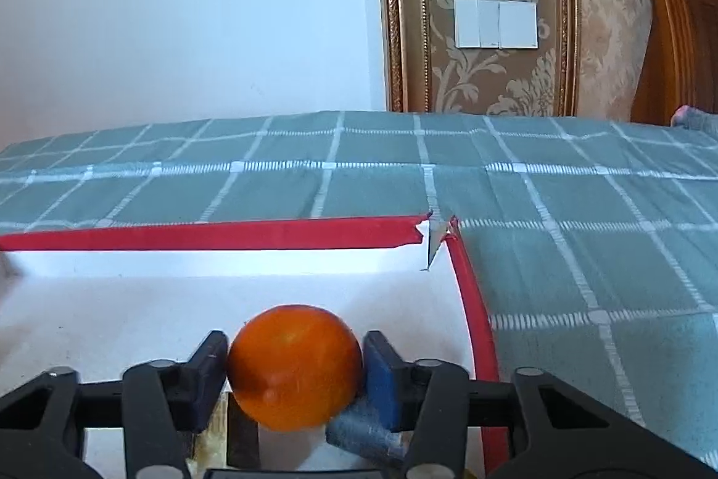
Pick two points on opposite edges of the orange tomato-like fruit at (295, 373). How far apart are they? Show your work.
Physical span ≈ 3.6 cm
Edges: (282, 306), (307, 427)
Span in the image = sqrt((307 - 282)^2 + (427 - 306)^2) = 124 px
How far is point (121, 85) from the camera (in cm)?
78.3
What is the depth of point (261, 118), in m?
0.578
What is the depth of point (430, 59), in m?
0.732
